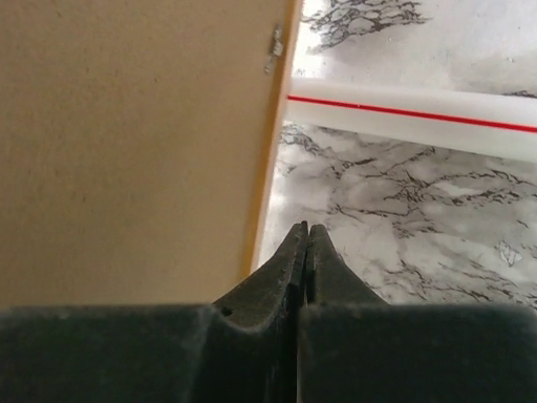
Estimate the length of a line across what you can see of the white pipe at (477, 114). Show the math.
Real size ≈ 2.3 cm
Endpoints: (472, 151), (480, 93)
Apparent size = √((480 − 472)² + (151 − 93)²) = 59 px
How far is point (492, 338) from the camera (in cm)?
3.2
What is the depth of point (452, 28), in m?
0.19
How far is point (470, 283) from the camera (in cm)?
19.4
